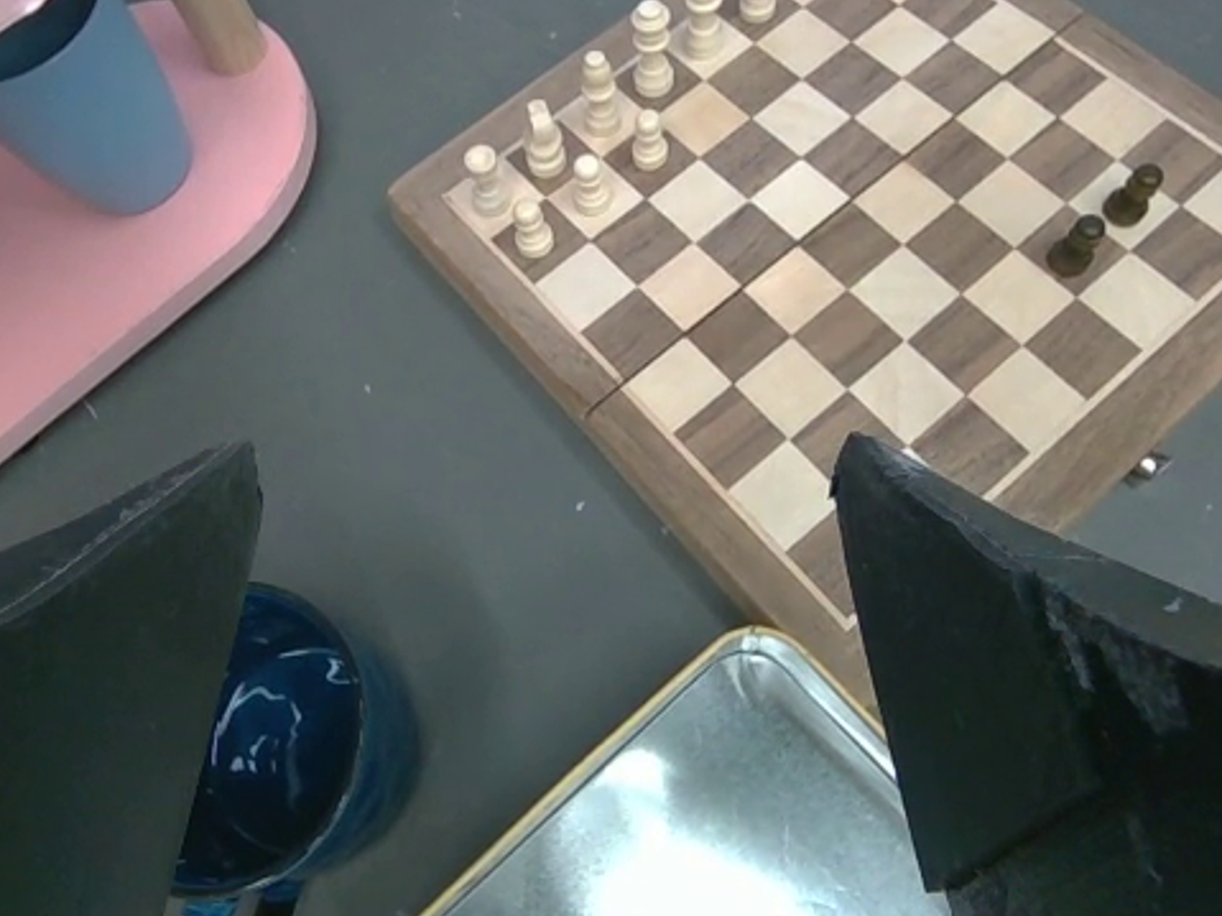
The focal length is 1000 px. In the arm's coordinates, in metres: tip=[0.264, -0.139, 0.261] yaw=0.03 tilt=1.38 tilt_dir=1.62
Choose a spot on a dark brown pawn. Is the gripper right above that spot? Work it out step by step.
Dark brown pawn: pixel (1126, 207)
Where the gripper would land: (634, 713)
Error right in the picture ≈ 0.201 m
Error up in the picture ≈ 0.176 m
Picture right, in the arm's axes = (cos(yaw), sin(yaw)) = (cos(0.03), sin(0.03)) = (1.000, 0.030)
Picture up, in the arm's axes = (-sin(yaw), cos(yaw)) = (-0.030, 1.000)
Move = error right * picture right + error up * picture up = 0.201 * (1.000, 0.030) + 0.176 * (-0.030, 1.000) = (0.196, 0.182) m
New position = tip + move = (0.264, -0.139) + (0.196, 0.182) = (0.460, 0.043) m
Distance to move = sqrt(0.196^2 + 0.182^2) = 0.267 m
Lined up (within 0.02 m)? 0.267 >= 0.02, so no
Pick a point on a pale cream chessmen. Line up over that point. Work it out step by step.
Pale cream chessmen: pixel (542, 151)
Where the gripper would land: (634, 713)
Error right in the picture ≈ -0.027 m
Error up in the picture ≈ 0.217 m
Picture right, in the arm's axes = (cos(yaw), sin(yaw)) = (cos(0.03), sin(0.03)) = (1.000, 0.030)
Picture up, in the arm's axes = (-sin(yaw), cos(yaw)) = (-0.030, 1.000)
Move = error right * picture right + error up * picture up = -0.027 * (1.000, 0.030) + 0.217 * (-0.030, 1.000) = (-0.034, 0.216) m
New position = tip + move = (0.264, -0.139) + (-0.034, 0.216) = (0.230, 0.077) m
Distance to move = sqrt((-0.034)^2 + 0.216^2) = 0.219 m
Lined up before moving (within 0.02 m)? 0.219 >= 0.02, so no
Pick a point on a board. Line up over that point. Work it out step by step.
Board: pixel (825, 271)
Where the gripper would land: (634, 713)
Error right in the picture ≈ 0.085 m
Error up in the picture ≈ 0.161 m
Picture right, in the arm's axes = (cos(yaw), sin(yaw)) = (cos(0.03), sin(0.03)) = (1.000, 0.030)
Picture up, in the arm's axes = (-sin(yaw), cos(yaw)) = (-0.030, 1.000)
Move = error right * picture right + error up * picture up = 0.085 * (1.000, 0.030) + 0.161 * (-0.030, 1.000) = (0.080, 0.164) m
New position = tip + move = (0.264, -0.139) + (0.080, 0.164) = (0.344, 0.025) m
Distance to move = sqrt(0.080^2 + 0.164^2) = 0.182 m
Lined up before moving (within 0.02 m)? 0.182 >= 0.02, so no
